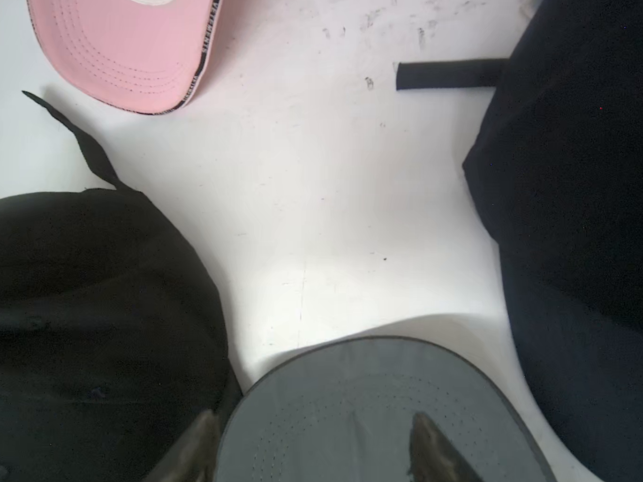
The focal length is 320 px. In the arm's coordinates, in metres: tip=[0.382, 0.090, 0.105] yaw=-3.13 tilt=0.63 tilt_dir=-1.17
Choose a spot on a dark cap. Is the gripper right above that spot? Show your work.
Dark cap: at (633, 215)
Spot straight below the gripper: (351, 362)
Gap right in the image ~ 0.102 m
Gap up in the image ~ 0.063 m
Image right, in the arm's axes = (cos(yaw), sin(yaw)) = (cos(-3.13), sin(-3.13)) = (-1.000, -0.012)
Image up, in the arm's axes = (-sin(yaw), cos(yaw)) = (0.012, -1.000)
Move = gap right * image right + gap up * image up = 0.102 * (-1.000, -0.012) + 0.063 * (0.012, -1.000) = (-0.101, -0.064) m
Goal = tip + move = (0.382, 0.090) + (-0.101, -0.064) = (0.281, 0.026) m
Length of the move = sqrt((-0.101)**2 + (-0.064)**2) = 0.120 m
Lined up (within 0.02 m)? 0.120 >= 0.02, so no
